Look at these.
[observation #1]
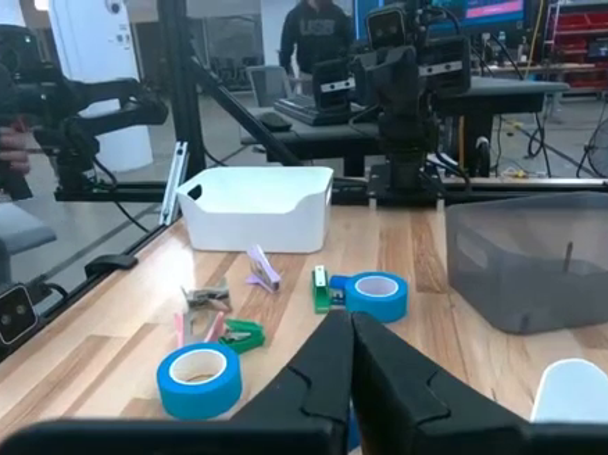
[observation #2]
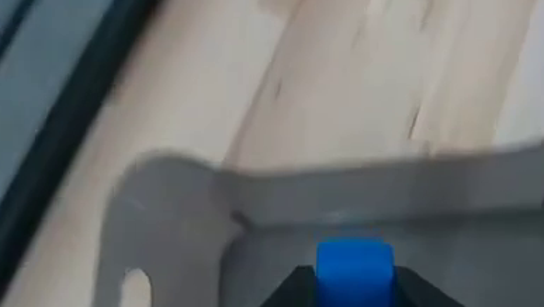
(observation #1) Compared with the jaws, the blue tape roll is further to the left in the image.
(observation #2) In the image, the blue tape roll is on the right.
